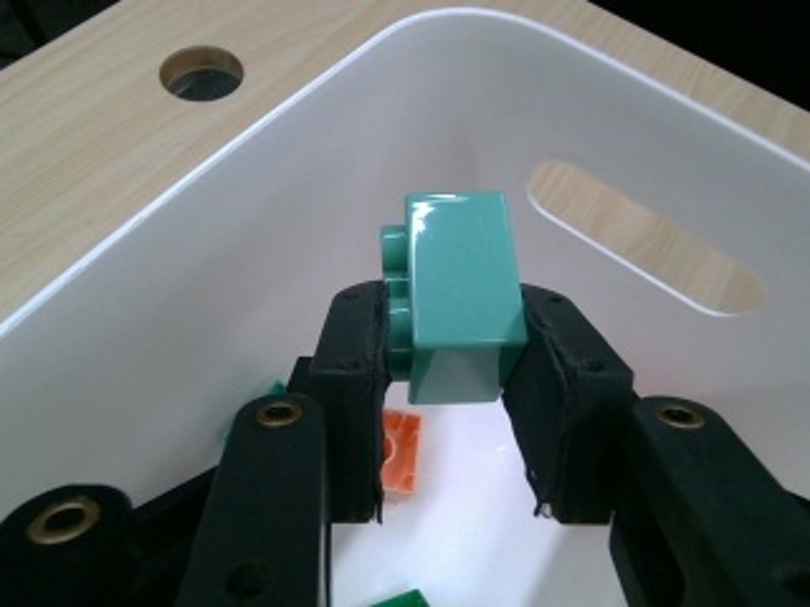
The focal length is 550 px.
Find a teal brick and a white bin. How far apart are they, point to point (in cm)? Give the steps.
Teal brick: pixel (461, 297), depth ~ 8.7 cm
White bin: pixel (180, 289), depth ~ 13.4 cm
Gap across the image ~ 6.4 cm
Depth gap = 13.4 - 8.7 = 4.7 cm
Straight-line distance = sqrt(gap across the image**2 + depth gap**2) = sqrt(6.4**2 + 4.7**2) = 7.9 cm
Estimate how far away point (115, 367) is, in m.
0.13
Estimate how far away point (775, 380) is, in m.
0.19
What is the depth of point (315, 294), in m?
0.20
